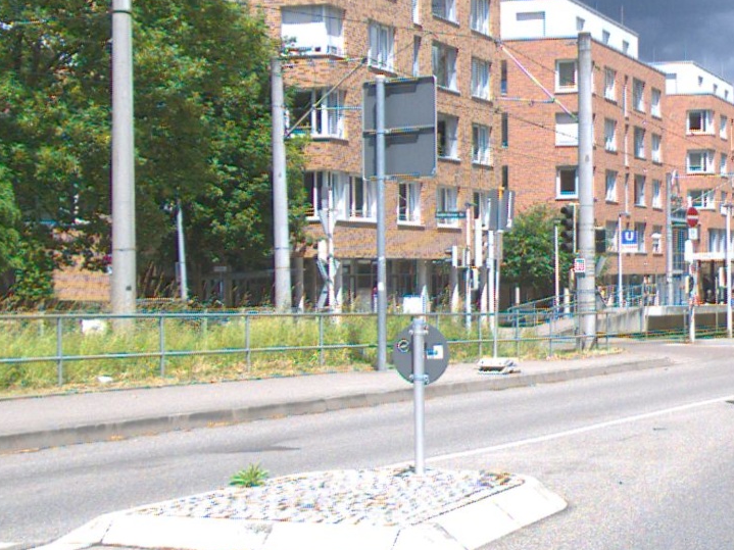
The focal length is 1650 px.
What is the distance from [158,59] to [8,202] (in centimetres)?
448

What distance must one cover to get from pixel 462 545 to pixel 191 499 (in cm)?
329

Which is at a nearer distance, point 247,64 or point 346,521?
point 346,521

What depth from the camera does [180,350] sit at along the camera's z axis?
80.8 feet

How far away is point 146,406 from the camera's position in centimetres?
1911

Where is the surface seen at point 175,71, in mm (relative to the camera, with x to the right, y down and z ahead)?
(-4425, -4526, 39779)

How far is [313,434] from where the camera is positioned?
17.6 meters

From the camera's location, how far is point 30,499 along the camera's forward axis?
12360 mm

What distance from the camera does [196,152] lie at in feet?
142

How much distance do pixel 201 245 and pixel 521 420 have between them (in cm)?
3778

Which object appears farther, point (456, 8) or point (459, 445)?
point (456, 8)

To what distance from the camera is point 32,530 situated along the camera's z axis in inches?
426

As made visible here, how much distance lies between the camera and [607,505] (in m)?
11.6

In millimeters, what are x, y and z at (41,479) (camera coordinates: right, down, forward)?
(-2551, 1550, 13673)

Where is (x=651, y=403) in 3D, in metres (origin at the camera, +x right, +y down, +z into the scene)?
(3.85, 1.67, 22.17)

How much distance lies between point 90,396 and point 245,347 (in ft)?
16.5

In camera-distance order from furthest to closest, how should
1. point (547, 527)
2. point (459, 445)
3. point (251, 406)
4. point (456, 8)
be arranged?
point (456, 8) > point (251, 406) > point (459, 445) > point (547, 527)

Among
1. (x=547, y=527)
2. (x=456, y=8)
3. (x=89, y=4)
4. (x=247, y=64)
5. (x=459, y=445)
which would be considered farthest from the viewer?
(x=456, y=8)

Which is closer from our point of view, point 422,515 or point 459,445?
point 422,515

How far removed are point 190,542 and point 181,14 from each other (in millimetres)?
31248

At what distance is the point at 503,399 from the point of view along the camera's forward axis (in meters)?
22.5

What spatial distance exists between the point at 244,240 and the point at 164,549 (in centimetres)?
4799

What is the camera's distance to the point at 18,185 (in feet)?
124
